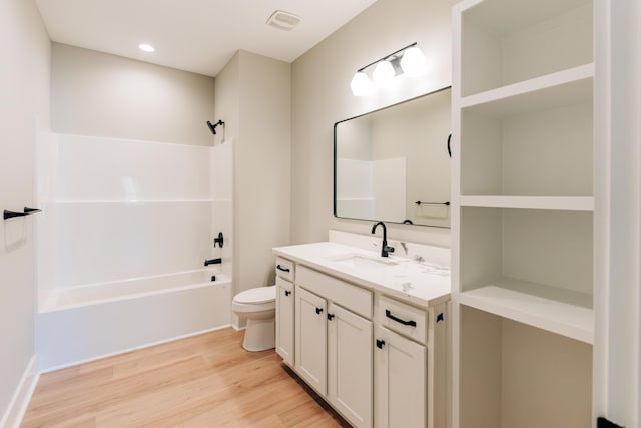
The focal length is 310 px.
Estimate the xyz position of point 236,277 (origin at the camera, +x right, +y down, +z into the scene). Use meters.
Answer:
(-0.81, 0.61, 3.06)

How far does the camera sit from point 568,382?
129 cm

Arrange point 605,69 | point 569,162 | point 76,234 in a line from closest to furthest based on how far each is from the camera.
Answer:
1. point 605,69
2. point 569,162
3. point 76,234

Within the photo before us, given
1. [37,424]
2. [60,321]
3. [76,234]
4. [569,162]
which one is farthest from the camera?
[76,234]

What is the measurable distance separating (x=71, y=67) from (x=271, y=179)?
2153 mm

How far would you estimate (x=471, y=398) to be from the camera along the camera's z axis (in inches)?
52.1

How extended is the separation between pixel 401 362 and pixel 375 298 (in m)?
0.29

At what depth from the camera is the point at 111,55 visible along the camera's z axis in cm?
316

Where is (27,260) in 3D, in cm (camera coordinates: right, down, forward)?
(-197, 31, 211)

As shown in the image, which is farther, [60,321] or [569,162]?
[60,321]

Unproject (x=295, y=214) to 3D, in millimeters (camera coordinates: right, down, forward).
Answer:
(-254, 0, 3256)

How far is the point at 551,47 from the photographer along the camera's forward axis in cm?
130

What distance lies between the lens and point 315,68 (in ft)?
9.58

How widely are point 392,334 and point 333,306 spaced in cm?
44

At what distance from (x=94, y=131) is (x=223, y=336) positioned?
2383 millimetres

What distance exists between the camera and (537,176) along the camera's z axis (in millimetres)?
1364

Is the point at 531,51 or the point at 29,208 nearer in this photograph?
the point at 531,51

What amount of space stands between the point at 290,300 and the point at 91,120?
272cm

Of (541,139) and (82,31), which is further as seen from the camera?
(82,31)

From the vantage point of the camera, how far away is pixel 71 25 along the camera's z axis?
8.58 feet

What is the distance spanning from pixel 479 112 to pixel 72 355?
3.25 metres

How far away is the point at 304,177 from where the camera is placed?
311 centimetres

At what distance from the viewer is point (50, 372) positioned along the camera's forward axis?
2373mm
